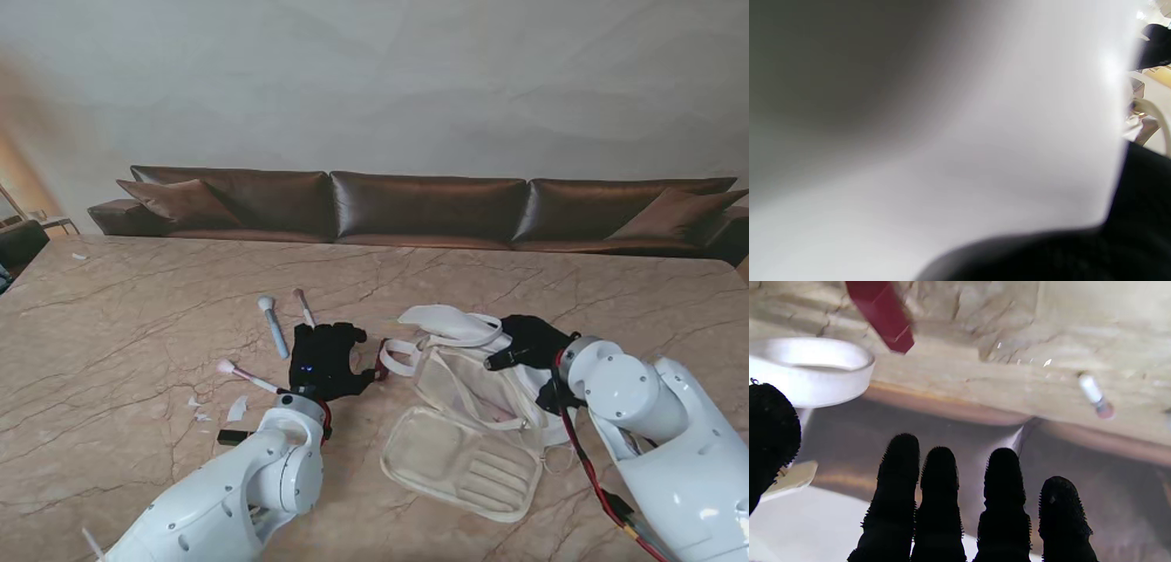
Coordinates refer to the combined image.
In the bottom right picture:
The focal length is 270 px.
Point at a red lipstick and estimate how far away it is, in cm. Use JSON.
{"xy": [879, 305], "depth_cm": 14.9}
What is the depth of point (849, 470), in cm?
49.6
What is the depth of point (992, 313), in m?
0.152
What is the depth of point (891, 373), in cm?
41.6
